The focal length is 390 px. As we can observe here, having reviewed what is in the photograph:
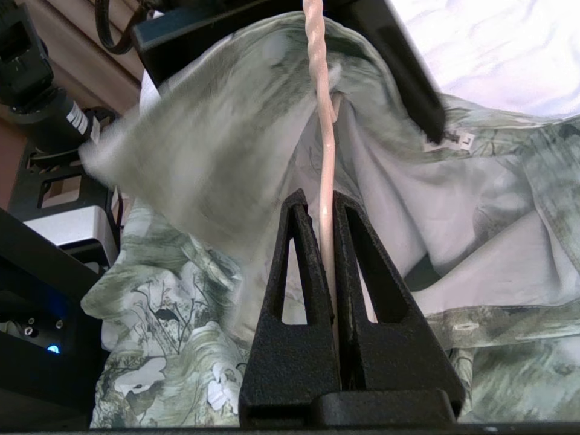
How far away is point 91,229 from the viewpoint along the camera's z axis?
0.499 m

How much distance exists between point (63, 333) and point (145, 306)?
9.6cm

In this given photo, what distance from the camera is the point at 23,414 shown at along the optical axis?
34.2cm

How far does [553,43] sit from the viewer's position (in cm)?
33.4

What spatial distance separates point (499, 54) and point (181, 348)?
15.80 inches

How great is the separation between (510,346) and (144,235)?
0.330 metres

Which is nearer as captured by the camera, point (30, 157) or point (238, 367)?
point (238, 367)

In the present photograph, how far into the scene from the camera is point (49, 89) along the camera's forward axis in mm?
537

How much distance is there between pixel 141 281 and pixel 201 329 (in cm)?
9.6

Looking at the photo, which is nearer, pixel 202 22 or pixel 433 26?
pixel 202 22

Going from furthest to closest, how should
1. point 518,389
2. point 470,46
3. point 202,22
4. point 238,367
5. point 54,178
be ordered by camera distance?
point 54,178 > point 470,46 > point 238,367 > point 518,389 > point 202,22

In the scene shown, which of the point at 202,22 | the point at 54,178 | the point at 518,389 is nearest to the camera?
the point at 202,22

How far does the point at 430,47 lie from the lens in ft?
1.314

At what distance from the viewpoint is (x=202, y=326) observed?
1.098ft

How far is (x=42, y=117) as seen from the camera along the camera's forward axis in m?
0.530

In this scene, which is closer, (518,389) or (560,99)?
(518,389)

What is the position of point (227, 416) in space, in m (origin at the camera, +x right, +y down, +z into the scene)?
(-0.043, 0.137, 0.265)

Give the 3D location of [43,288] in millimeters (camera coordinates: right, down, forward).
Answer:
(-243, 70, 380)

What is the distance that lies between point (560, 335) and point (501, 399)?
0.049 m

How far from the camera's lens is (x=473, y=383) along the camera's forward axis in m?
0.227

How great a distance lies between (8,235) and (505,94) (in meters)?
0.448

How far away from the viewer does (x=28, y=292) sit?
0.382 meters

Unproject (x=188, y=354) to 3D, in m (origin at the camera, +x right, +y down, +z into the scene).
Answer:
(-0.088, 0.119, 0.332)
